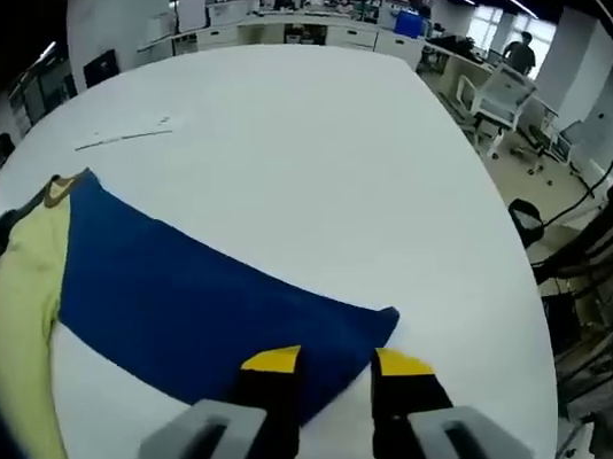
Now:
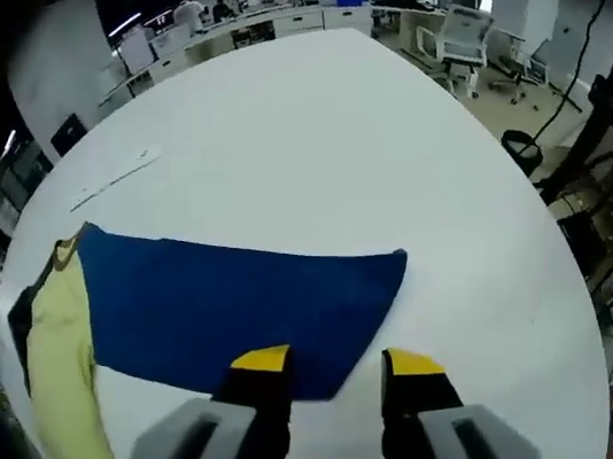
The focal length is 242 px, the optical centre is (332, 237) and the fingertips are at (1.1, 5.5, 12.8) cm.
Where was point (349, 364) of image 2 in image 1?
[323, 401]
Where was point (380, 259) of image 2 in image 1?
[368, 313]
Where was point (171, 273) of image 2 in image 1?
[157, 259]
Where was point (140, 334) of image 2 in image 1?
[109, 309]
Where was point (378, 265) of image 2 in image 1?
[365, 318]
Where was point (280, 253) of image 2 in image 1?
[269, 275]
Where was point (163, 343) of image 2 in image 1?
[131, 328]
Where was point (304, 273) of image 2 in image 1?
[292, 300]
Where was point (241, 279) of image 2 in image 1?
[226, 288]
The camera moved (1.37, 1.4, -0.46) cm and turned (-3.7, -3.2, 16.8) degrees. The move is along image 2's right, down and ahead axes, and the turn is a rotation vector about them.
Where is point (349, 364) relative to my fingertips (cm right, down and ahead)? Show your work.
Same point in image 1: (323, 401)
Lens distortion: too large to triangulate
Depth by eye ≈ 13.1 cm
Right of the camera ≈ 1.0 cm
Down from the camera ≈ 7.6 cm
Offset = (right, down, depth) − fingertips = (1.0, 7.6, 13.1) − (1.1, 5.5, 12.8) = (-0.1, 2.1, 0.3) cm
Between the fingers? no
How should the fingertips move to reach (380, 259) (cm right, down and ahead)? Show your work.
Same point in image 1: (368, 313)
Lens distortion: too large to triangulate
Depth by eye ≈ 15.9 cm
Right of the camera = (x − centre x) × depth / focal length = (380 − 332) × 15.9 / 242 = 3.2 cm
Down from the camera = (y − centre y) × depth / focal length = (259 − 237) × 15.9 / 242 = 1.4 cm
Offset = (right, down, depth) − fingertips = (3.2, 1.4, 15.9) − (1.1, 5.5, 12.8) = (2.1, -4.1, 3.1) cm
Between the fingers? no
